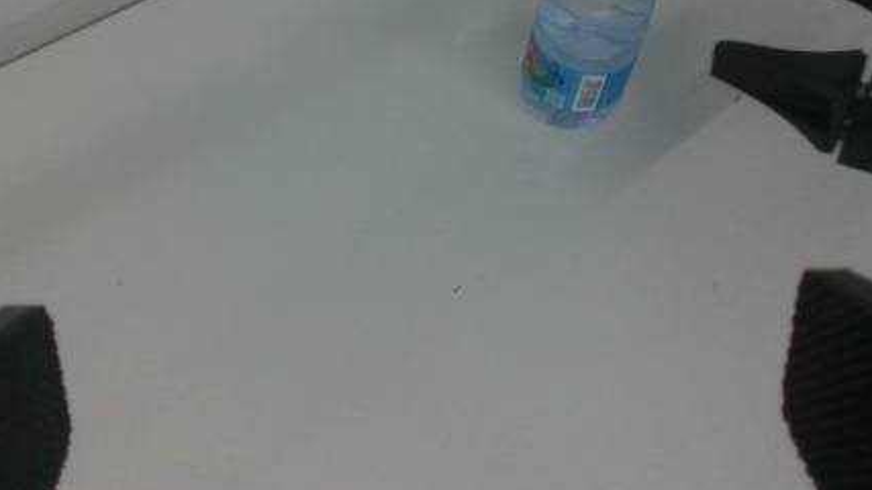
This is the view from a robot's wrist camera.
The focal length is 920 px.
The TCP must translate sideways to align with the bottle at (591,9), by 10.8cm right.
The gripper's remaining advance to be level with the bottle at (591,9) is 38.9cm.
